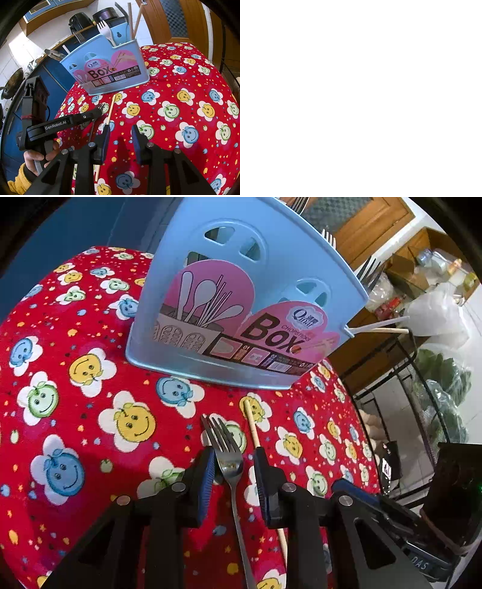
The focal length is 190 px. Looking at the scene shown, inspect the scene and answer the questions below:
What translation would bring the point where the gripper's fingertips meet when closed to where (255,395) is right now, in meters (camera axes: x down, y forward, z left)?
(-0.043, 0.056, -0.018)

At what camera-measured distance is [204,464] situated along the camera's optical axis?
9.8cm

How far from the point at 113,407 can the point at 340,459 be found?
26.0cm

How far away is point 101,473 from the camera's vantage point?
3.19 inches

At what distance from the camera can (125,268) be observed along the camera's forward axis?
17.9cm

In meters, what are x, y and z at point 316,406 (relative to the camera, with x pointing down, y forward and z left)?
(0.004, 0.248, -0.112)

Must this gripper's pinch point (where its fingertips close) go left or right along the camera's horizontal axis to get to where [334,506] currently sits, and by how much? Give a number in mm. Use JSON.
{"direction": "right", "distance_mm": 42}

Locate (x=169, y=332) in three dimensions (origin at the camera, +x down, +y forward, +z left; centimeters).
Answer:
(-4.7, 11.1, 4.5)

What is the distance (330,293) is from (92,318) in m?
0.198

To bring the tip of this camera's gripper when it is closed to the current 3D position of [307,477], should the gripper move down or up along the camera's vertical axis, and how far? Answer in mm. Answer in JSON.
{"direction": "down", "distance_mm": 40}

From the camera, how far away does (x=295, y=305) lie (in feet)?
0.329

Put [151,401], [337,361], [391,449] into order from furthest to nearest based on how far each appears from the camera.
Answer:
[337,361]
[391,449]
[151,401]

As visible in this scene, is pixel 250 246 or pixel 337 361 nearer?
pixel 250 246

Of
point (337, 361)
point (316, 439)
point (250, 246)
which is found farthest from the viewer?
point (337, 361)

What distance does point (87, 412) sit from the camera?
91 millimetres

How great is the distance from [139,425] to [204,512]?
7.0cm

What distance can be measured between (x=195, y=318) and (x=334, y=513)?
0.126m

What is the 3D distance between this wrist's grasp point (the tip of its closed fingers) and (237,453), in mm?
5

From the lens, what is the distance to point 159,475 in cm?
10.1

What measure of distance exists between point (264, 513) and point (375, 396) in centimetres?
75.6

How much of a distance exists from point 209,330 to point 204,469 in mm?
85

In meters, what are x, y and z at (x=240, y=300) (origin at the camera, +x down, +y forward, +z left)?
(-0.060, 0.097, -0.002)

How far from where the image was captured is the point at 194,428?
0.132 m

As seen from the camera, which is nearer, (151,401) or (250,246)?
(250,246)

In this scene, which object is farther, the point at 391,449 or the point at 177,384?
the point at 391,449

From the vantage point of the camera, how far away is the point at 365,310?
81.0 centimetres

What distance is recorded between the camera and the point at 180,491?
0.076 meters
